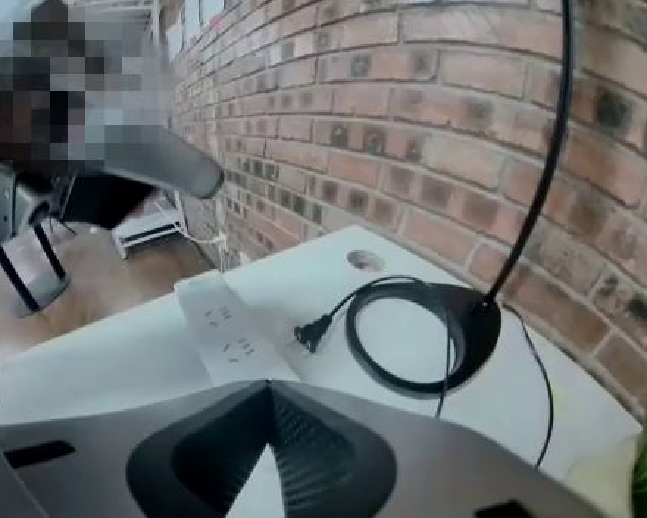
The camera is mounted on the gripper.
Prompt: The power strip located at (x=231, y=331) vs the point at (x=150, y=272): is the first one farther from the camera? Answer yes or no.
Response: No

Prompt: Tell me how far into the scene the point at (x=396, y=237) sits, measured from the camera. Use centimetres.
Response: About 39.7 cm

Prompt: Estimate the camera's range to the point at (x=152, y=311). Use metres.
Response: About 0.199 m

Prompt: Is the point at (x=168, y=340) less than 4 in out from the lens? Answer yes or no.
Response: No

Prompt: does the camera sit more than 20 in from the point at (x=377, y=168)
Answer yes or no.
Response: No

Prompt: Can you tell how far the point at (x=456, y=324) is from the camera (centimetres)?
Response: About 23.2 cm

